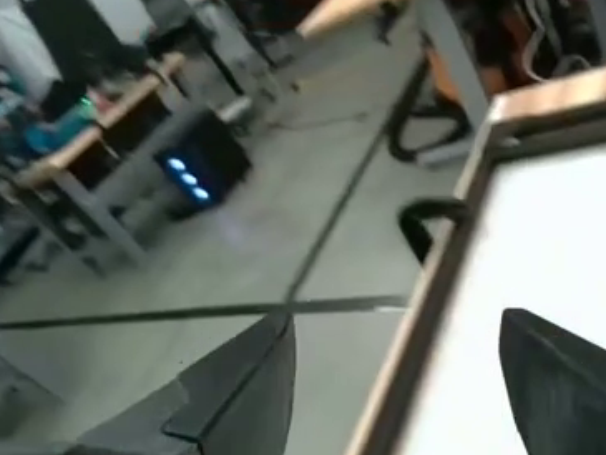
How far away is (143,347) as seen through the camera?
2.60 metres

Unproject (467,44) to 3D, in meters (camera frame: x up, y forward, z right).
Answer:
(0.662, 1.914, 0.595)

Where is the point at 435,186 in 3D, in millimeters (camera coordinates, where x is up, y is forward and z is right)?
(172, 2262, 569)

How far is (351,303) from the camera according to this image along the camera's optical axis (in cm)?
200.1

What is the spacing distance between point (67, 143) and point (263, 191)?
3.740 feet

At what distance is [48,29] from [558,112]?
121.46 inches

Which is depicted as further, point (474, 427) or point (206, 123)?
point (206, 123)

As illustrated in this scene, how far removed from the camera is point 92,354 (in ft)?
9.45

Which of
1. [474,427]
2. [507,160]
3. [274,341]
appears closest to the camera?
[274,341]

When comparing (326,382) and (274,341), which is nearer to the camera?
(274,341)

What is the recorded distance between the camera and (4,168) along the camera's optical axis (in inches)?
125.38

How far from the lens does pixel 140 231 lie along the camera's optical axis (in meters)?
4.00

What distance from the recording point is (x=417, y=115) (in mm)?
2869

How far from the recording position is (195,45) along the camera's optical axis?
3.97m

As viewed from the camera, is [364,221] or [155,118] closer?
[364,221]

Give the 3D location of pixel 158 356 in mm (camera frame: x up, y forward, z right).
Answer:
(-580, 2456, -644)

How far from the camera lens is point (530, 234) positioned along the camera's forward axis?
55.6cm

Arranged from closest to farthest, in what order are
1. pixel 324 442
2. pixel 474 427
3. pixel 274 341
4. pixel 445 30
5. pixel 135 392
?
pixel 274 341 → pixel 474 427 → pixel 324 442 → pixel 445 30 → pixel 135 392

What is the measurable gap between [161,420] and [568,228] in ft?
1.80

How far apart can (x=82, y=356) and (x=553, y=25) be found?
9.062 ft

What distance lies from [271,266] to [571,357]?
2.50 m

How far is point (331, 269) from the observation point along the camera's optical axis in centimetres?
224.2

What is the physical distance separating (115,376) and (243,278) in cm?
73.0
